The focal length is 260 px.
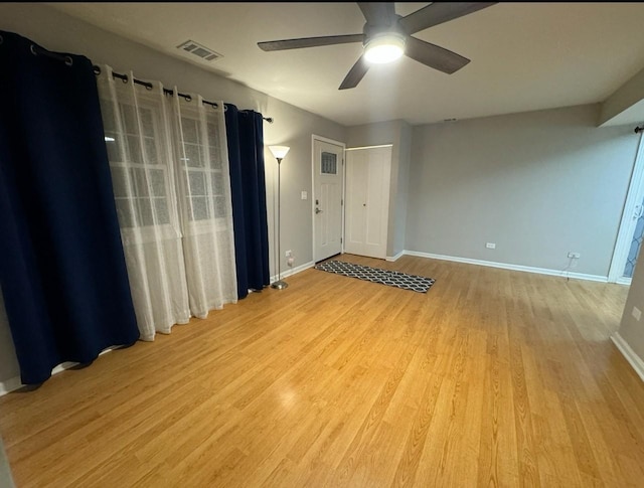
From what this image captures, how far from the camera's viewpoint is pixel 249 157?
3.04 metres

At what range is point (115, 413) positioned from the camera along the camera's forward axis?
1659 millimetres

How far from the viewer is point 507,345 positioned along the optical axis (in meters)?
2.37

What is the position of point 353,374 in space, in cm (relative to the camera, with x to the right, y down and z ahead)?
(24, 100, 201)

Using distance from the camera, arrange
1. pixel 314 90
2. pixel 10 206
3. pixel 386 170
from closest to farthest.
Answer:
pixel 10 206 < pixel 314 90 < pixel 386 170

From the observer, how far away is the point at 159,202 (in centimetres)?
236

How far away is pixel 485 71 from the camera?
263 centimetres

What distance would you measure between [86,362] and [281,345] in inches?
58.6

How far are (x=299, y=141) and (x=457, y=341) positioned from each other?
3.26 m

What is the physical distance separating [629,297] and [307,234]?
3.64 metres

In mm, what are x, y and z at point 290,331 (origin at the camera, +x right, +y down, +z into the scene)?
(-309, 853, 2570)

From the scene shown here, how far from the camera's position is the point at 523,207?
4.23 metres

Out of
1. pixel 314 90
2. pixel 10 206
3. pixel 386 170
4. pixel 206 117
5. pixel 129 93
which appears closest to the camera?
pixel 10 206

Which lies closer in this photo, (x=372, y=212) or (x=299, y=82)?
(x=299, y=82)

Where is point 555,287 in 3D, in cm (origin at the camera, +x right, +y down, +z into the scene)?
(329, 61, 370)

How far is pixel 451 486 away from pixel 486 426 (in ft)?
1.59

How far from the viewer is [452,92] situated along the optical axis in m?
3.18

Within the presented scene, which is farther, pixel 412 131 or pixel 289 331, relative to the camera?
pixel 412 131

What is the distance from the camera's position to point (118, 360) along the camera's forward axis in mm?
2133

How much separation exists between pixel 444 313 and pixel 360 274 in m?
1.46

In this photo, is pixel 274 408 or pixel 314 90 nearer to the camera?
pixel 274 408

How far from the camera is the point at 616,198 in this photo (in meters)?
3.64

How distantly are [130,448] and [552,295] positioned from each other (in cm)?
454
